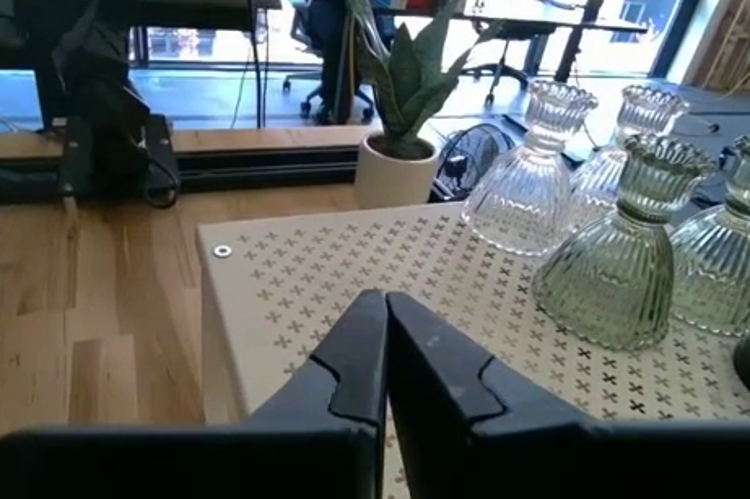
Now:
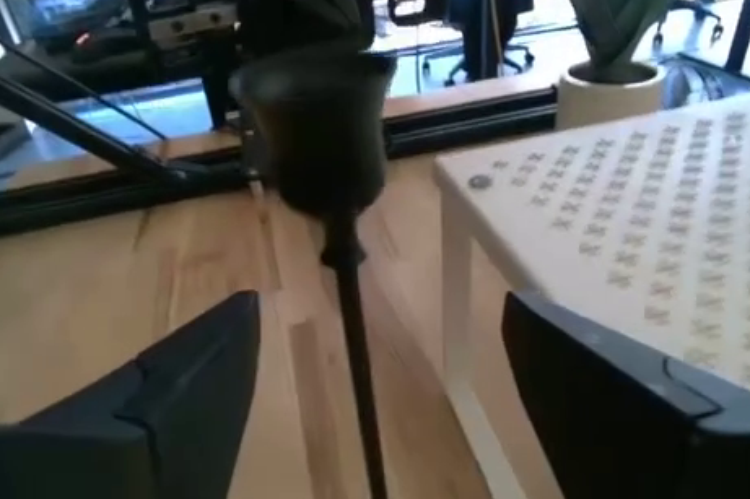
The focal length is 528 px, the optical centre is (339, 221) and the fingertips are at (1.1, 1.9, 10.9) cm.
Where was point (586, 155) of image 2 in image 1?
[308, 239]
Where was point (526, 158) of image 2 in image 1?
[265, 235]
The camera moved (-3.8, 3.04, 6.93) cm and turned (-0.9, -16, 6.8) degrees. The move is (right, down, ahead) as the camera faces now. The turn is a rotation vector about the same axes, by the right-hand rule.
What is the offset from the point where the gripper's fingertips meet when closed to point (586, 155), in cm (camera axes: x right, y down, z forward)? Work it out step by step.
Match in image 1: (308, 239)
Lens distortion: small
Corrected for the turn = (308, 239) rotated by (0.9, 16, -6.8) degrees = (459, 226)
Shift in x = 459 - 586 = -127 px
Pixels from centre = 459 - 339 = 120 px
Depth = (focal length * move right - pixels from centre * move ahead) / shift = (528 * (-3.8) - 120 * 6.93) / (-127) = (-2006.4 - 831.6) / (-127) = -2838 / (-127) = 22.3 cm
Right of the camera = (x - centre x) * depth / focal length = (586 - 339) * 22.3 / 528 = 10.4 cm
Down from the camera = (y - centre y) * depth / focal length = (155 - 221) * 22.3 / 528 = -2.8 cm
Offset = (right, down, depth) - fingertips = (10.4, -2.8, 22.3) - (1.1, 1.9, 10.9) = (9.3, -4.7, 11.4) cm
Between the fingers? no
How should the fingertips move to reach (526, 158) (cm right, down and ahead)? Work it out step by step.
Match in image 1: (265, 235)
Lens distortion: small
Corrected for the turn = (265, 235) rotated by (0.9, 16, -6.8) degrees = (415, 227)
Shift in x = 415 - 526 = -111 px
Pixels from centre = 415 - 339 = 76 px
Depth = (focal length * move right - pixels from centre * move ahead) / shift = (528 * (-3.8) - 76 * 6.93) / (-111) = (-2006.4 - 526.68) / (-111) = -2533.08 / (-111) = 22.8 cm
Right of the camera = (x - centre x) * depth / focal length = (526 - 339) * 22.8 / 528 = 8.1 cm
Down from the camera = (y - centre y) * depth / focal length = (158 - 221) * 22.8 / 528 = -2.7 cm
Offset = (right, down, depth) - fingertips = (8.1, -2.7, 22.8) - (1.1, 1.9, 10.9) = (7.0, -4.6, 11.9) cm
Between the fingers? no
